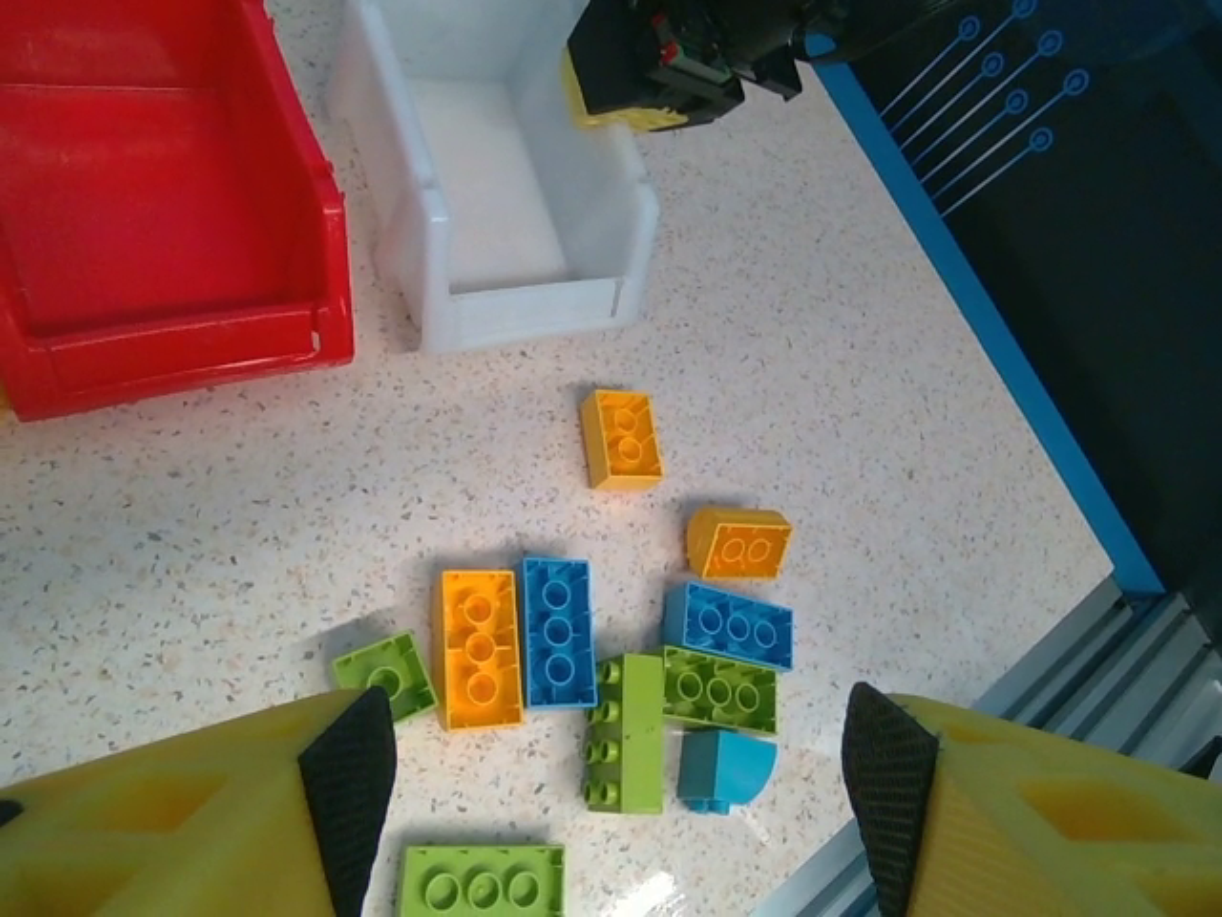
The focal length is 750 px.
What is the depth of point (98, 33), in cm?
31.4
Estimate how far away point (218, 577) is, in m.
0.290
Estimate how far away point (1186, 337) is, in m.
0.540
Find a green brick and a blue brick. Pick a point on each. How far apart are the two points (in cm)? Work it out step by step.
Green brick: at (388, 663), depth ≈ 29.1 cm
Blue brick: at (707, 619), depth ≈ 36.5 cm
Difference across the image ≈ 13.5 cm
Depth difference = 36.5 - 29.1 = 7.4 cm
Distance = sqrt(difference across the image^2 + depth difference^2) = sqrt(13.5^2 + 7.4^2) = 15.4 cm
